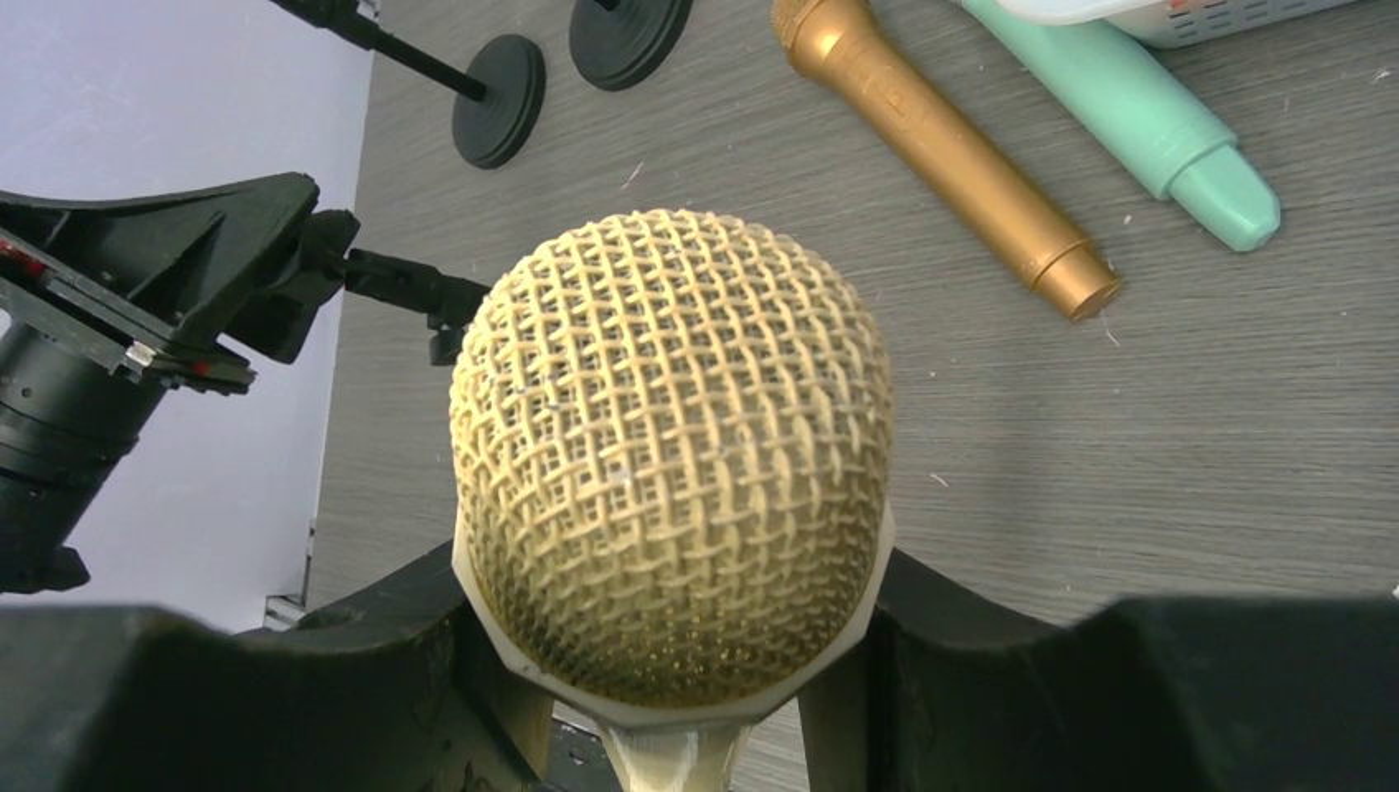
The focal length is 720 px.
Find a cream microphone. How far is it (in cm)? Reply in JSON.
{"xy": [672, 391], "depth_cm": 7.4}
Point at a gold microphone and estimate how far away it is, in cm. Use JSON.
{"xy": [837, 48], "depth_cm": 35.5}
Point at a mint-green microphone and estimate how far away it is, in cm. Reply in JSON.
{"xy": [1168, 139], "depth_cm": 26.4}
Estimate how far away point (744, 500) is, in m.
0.07
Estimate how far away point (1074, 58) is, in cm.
28.7
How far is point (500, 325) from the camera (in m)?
0.08
